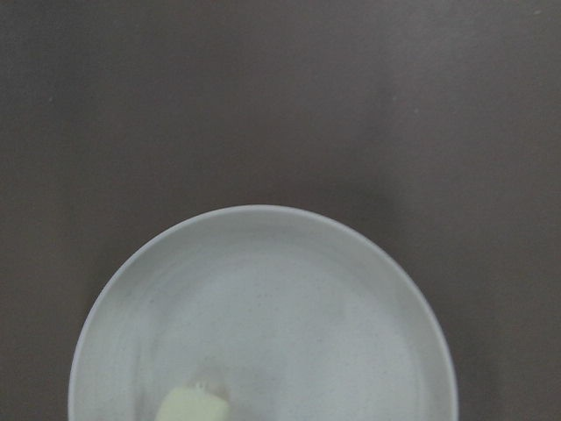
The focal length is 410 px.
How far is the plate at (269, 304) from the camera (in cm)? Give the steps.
Actual size ≈ 17.9 cm
Opposite edges: (89, 313), (432, 313)
Apparent size = 432 − 89 = 343 px
Distance from the camera = focal length × actual size / apparent size = 410 × 17.9 / 343 = 21.4 cm
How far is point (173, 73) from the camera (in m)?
0.250
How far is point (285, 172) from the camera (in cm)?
24.0
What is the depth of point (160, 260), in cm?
22.9
